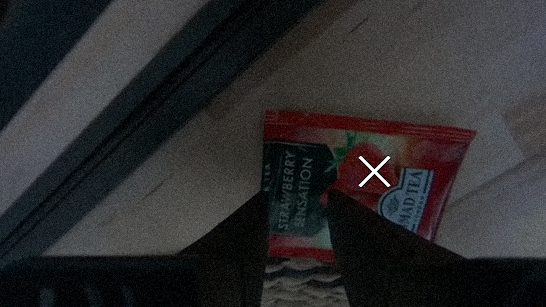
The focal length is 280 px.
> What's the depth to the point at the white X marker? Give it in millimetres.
99
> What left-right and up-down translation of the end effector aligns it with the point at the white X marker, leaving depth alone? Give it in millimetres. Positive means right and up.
+26, +16
